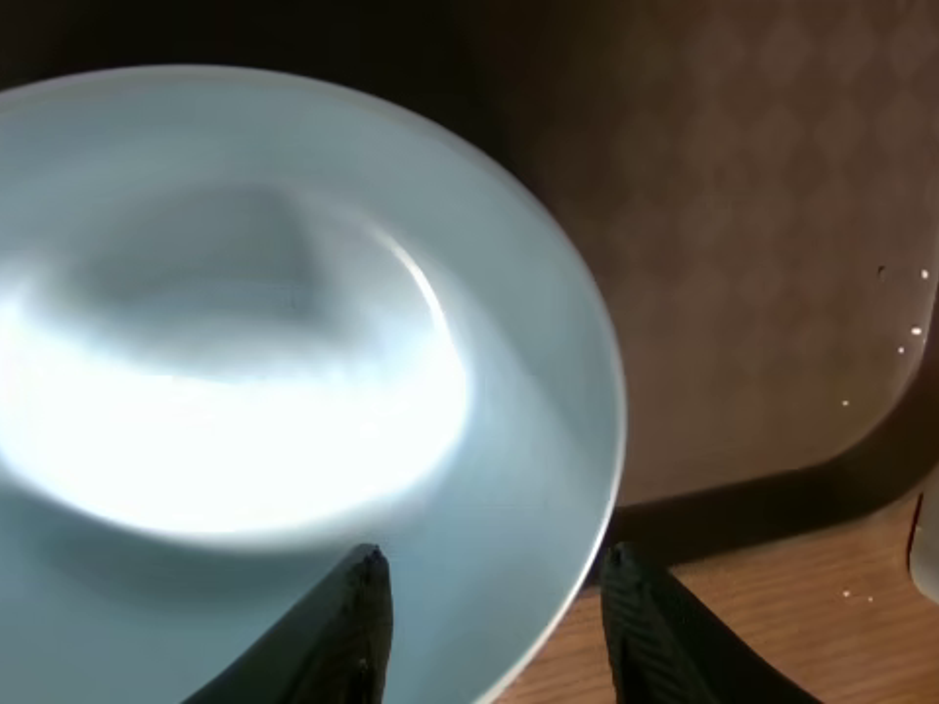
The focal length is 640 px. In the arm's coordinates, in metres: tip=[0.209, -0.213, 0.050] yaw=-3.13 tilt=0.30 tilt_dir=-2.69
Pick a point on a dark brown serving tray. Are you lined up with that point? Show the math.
Dark brown serving tray: at (783, 155)
Spot straight below the gripper: (429, 445)
Gap right in the picture ≈ 0.087 m
Gap up in the picture ≈ 0.060 m
Picture right, in the arm's axes = (cos(yaw), sin(yaw)) = (cos(-3.13), sin(-3.13)) = (-1.000, -0.012)
Picture up, in the arm's axes = (-sin(yaw), cos(yaw)) = (0.012, -1.000)
Move = gap right × picture right + gap up × picture up = 0.087 × (-1.000, -0.012) + 0.060 × (0.012, -1.000) = (-0.086, -0.061) m
Target = tip + move = (0.209, -0.213) + (-0.086, -0.061) = (0.123, -0.274) m
Distance to move = √((-0.086)² + (-0.061)²) = 0.105 m
Lined up (within 0.02 m)? 0.105 ≥ 0.02, so no
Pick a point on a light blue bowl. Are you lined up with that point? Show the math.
Light blue bowl: at (79, 577)
Spot straight below the gripper: (429, 445)
Gap right in the picture ≈ -0.069 m
Gap up in the picture ≈ -0.017 m
Picture right, in the arm's axes = (cos(yaw), sin(yaw)) = (cos(-3.13), sin(-3.13)) = (-1.000, -0.012)
Picture up, in the arm's axes = (-sin(yaw), cos(yaw)) = (0.012, -1.000)
Move = gap right × picture right + gap up × picture up = -0.069 × (-1.000, -0.012) + (-0.017) × (0.012, -1.000) = (0.069, 0.018) m
Target = tip + move = (0.209, -0.213) + (0.069, 0.018) = (0.278, -0.195) m
Distance to move = √(0.069² + 0.018²) = 0.071 m
Lined up (within 0.02 m)? 0.071 ≥ 0.02, so no
